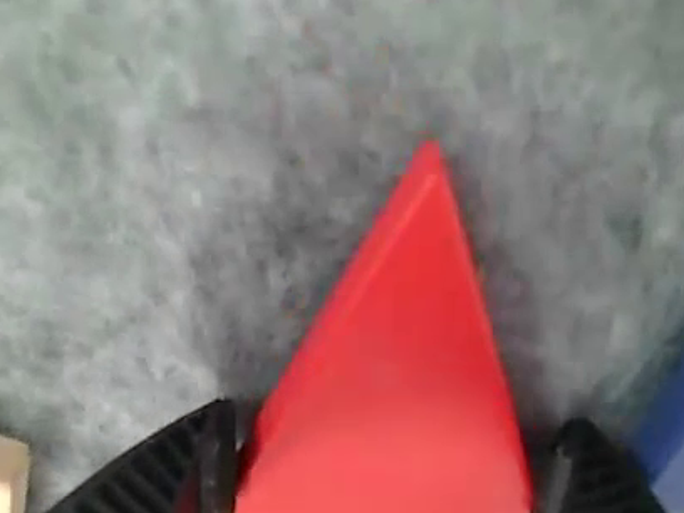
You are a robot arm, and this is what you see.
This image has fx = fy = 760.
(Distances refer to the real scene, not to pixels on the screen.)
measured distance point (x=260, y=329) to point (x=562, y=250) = 4 centimeters
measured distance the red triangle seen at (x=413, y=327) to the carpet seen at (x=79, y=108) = 5 centimeters
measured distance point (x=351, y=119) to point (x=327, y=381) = 3 centimeters
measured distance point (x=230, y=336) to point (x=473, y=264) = 4 centimeters
